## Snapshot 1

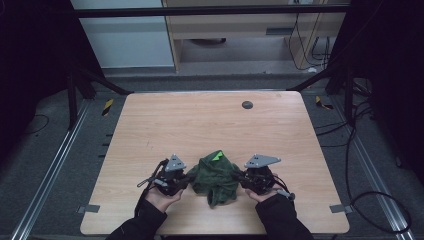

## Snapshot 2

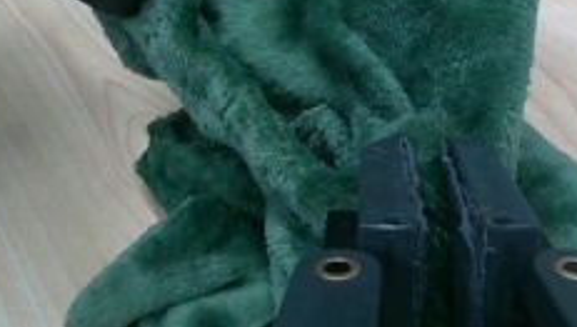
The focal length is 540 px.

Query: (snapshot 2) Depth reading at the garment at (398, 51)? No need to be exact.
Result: 13 centimetres
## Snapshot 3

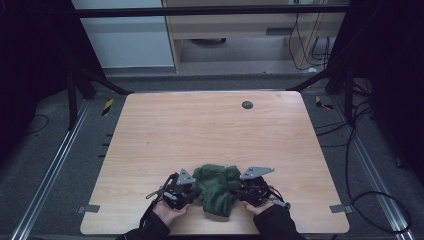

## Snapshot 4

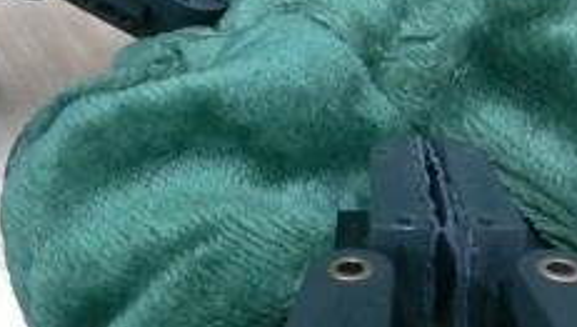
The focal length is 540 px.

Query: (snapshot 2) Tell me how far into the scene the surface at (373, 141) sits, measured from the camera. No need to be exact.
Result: 10 centimetres
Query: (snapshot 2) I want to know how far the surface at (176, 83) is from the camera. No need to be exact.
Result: 16 centimetres
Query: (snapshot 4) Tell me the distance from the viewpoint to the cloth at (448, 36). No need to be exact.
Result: 11 centimetres
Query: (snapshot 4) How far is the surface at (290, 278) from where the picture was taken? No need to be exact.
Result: 9 centimetres
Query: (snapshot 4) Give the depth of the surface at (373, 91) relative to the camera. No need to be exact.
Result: 10 centimetres
